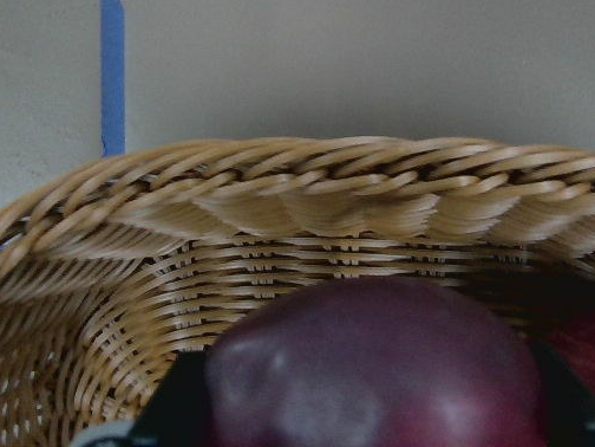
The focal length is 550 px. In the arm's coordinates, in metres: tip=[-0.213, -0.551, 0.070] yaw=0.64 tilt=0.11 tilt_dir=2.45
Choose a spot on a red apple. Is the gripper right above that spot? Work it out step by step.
Red apple: at (366, 361)
Where the gripper would land: (359, 364)
Error right in the image ≈ 0.001 m
Error up in the image ≈ 0.012 m
Image right, in the arm's axes = (cos(yaw), sin(yaw)) = (cos(0.64), sin(0.64)) = (0.802, 0.597)
Image up, in the arm's axes = (-sin(yaw), cos(yaw)) = (-0.597, 0.802)
Move = error right * image right + error up * image up = 0.001 * (0.802, 0.597) + 0.012 * (-0.597, 0.802) = (-0.006, 0.010) m
Target = tip + move = (-0.213, -0.551) + (-0.006, 0.010) = (-0.219, -0.541) m
Distance to move = sqrt((-0.006)^2 + 0.010^2) = 0.012 m
Lined up (within 0.02 m)? 0.012 < 0.02, so yes
